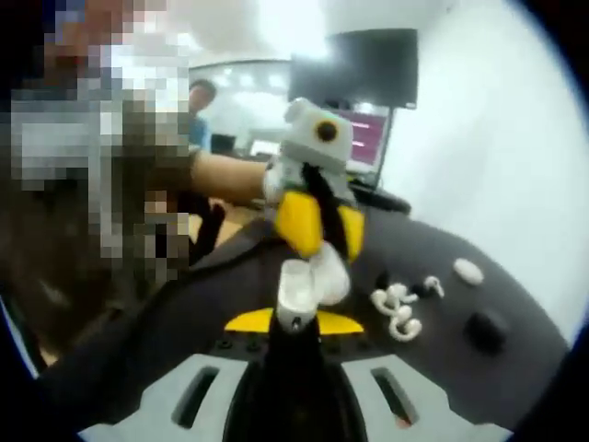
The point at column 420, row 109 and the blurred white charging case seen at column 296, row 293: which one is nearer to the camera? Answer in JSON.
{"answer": "blurred white charging case seen at column 296, row 293"}
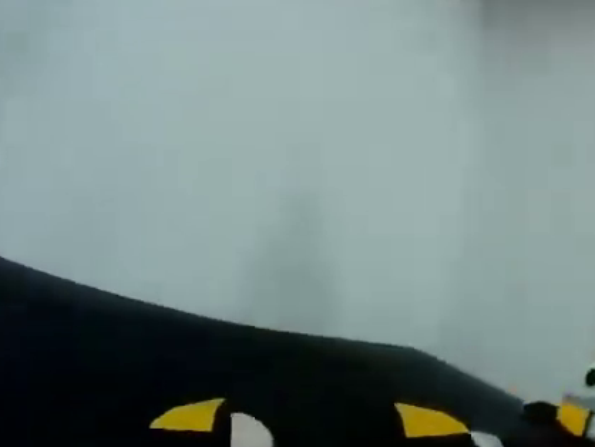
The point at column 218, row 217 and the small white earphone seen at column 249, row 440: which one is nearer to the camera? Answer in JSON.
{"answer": "small white earphone seen at column 249, row 440"}
